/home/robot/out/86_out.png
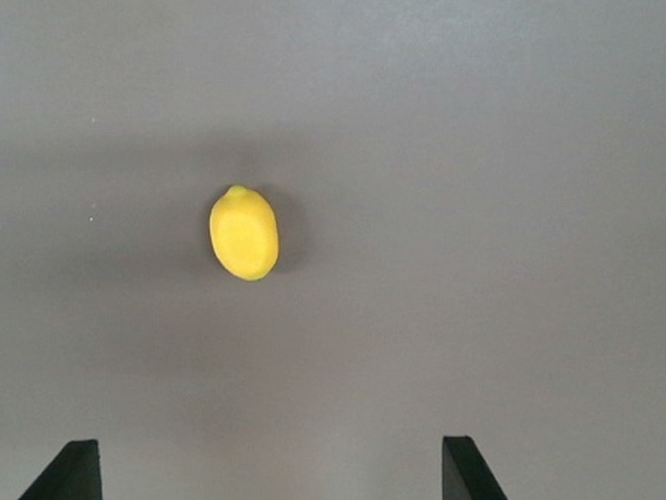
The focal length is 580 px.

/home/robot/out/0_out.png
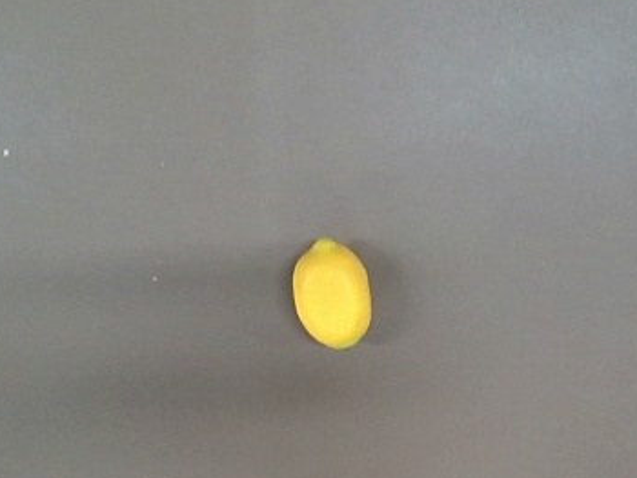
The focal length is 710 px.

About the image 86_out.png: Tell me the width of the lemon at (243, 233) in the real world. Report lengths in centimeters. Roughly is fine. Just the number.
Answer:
6
